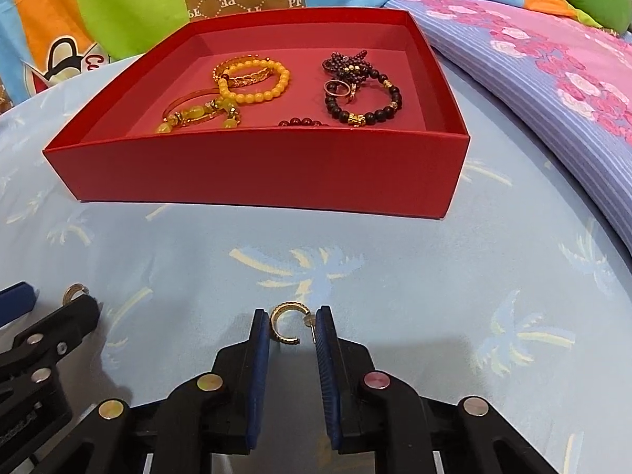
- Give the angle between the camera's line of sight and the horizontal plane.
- 52 degrees
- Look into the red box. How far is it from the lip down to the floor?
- 0.049 m
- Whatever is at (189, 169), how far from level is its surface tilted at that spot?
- 88 degrees
